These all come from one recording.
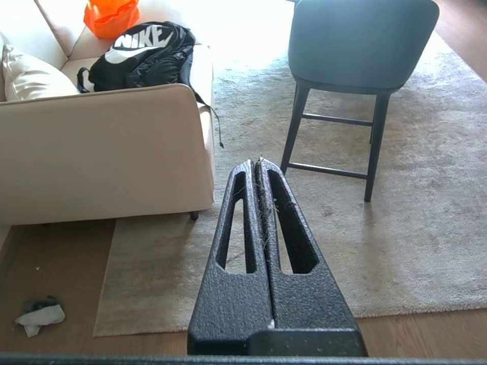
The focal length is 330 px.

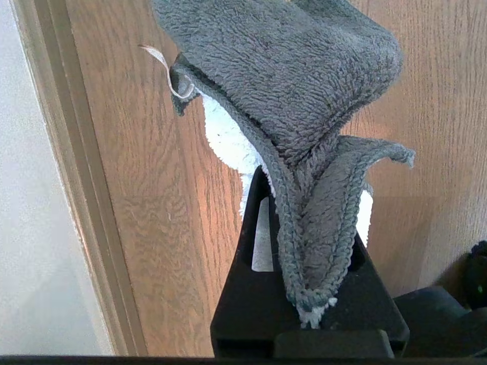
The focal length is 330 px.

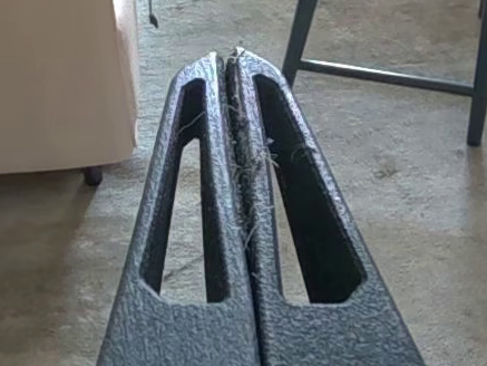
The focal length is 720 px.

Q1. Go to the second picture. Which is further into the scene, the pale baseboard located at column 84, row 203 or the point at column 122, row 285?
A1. The point at column 122, row 285 is more distant.

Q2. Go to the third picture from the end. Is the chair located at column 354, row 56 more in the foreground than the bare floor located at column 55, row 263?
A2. yes

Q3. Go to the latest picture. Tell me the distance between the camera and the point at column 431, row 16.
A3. That's 161.6 cm.

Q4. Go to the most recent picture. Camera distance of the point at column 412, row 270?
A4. Looks like 127.2 cm.

